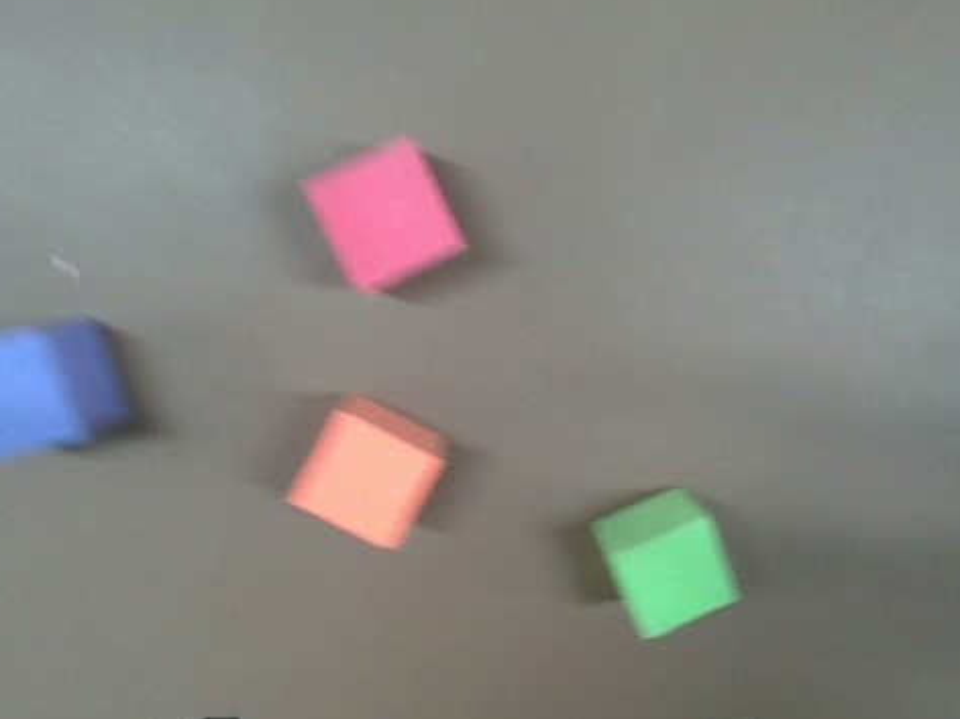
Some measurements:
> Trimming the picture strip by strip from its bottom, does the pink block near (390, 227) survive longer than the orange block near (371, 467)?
Yes.
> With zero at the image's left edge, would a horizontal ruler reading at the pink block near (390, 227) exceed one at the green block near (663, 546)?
No.
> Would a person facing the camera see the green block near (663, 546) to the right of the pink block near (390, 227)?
No.
